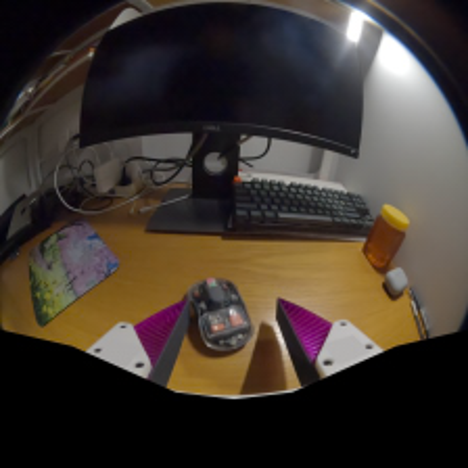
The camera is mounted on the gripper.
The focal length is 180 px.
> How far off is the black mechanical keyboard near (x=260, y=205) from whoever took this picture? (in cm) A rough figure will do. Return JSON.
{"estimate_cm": 33}
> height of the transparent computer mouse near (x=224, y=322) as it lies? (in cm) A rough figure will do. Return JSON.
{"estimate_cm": 4}
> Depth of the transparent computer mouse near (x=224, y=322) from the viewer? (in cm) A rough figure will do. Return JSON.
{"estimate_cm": 17}
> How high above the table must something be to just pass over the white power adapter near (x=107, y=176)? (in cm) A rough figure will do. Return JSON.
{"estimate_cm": 11}
